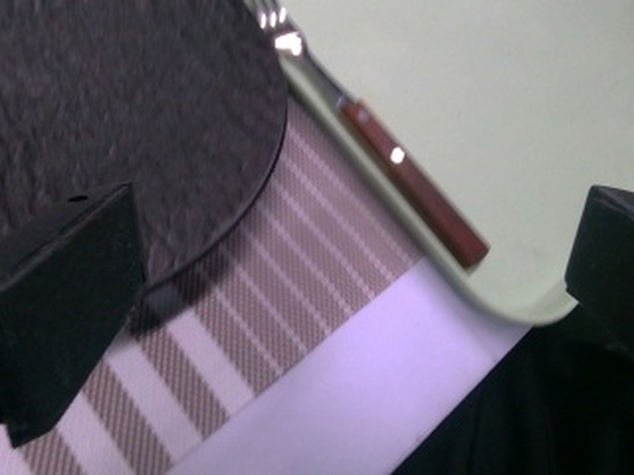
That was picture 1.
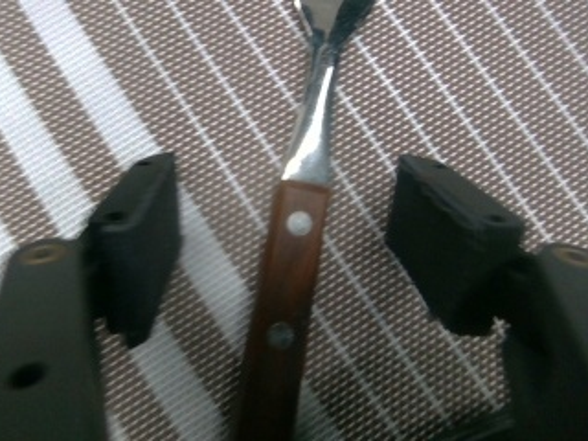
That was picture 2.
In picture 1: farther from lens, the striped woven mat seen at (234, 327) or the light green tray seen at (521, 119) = light green tray
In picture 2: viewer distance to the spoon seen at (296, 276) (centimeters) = 8.7
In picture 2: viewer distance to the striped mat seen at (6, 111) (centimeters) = 10.0
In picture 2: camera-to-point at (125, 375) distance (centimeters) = 9.6
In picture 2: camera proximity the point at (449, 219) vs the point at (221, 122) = point at (449, 219)
